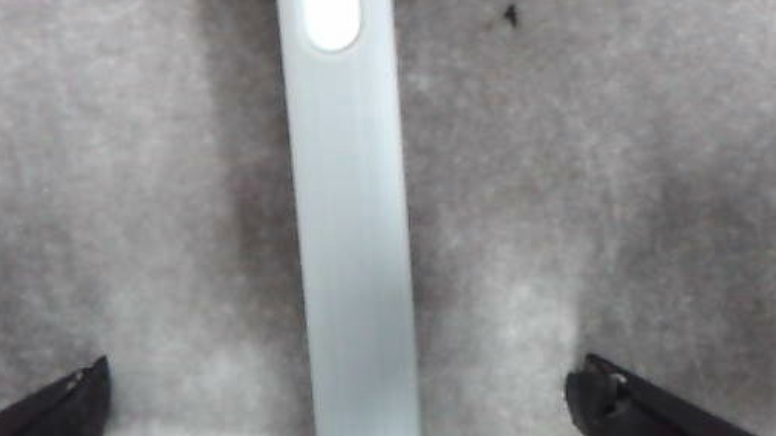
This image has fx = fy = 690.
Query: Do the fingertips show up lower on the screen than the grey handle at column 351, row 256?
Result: Yes.
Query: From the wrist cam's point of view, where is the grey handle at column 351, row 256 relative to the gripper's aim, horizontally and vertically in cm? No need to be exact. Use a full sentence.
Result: Lining up the fingers on the grey handle at column 351, row 256 means moving them 0 centimeters to the right and 3 centimeters up.
